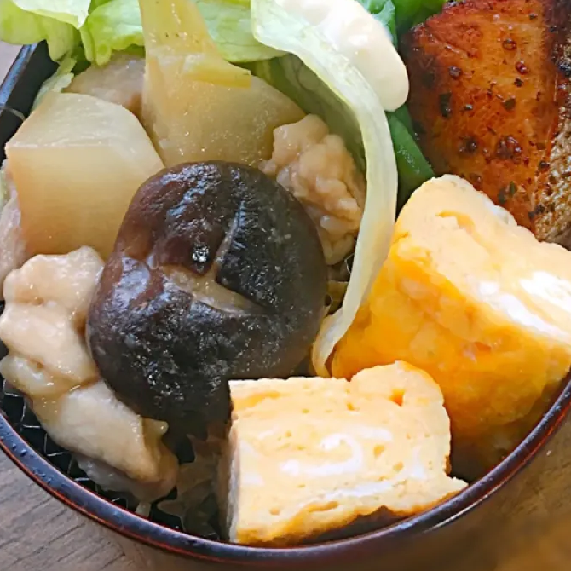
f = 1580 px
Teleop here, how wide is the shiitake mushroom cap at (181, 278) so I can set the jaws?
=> Approx. 0.046 m
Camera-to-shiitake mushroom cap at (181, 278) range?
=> Approx. 0.266 m
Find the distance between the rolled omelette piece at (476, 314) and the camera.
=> Approx. 0.265 m
